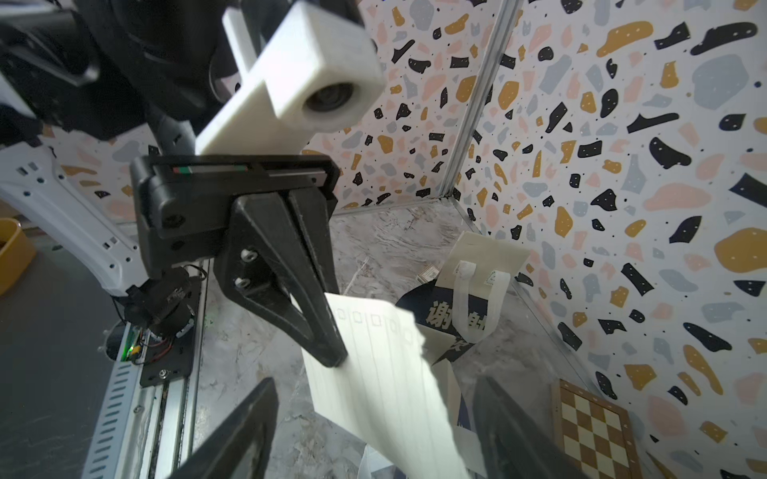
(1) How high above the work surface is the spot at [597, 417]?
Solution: Its height is 31 mm.
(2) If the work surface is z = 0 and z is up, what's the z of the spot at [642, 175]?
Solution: Its height is 331 mm.
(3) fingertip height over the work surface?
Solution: The drop is 418 mm.
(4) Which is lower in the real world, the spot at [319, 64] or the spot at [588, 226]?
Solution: The spot at [588, 226] is lower.
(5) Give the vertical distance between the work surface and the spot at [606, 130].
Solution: It's 360 mm up.
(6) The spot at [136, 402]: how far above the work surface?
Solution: It's 0 mm up.
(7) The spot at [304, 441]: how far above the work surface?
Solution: Its height is 0 mm.
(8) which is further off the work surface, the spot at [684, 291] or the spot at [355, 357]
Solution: It's the spot at [355, 357].
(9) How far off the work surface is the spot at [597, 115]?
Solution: It's 372 mm up.
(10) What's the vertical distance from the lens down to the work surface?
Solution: It's 520 mm up.
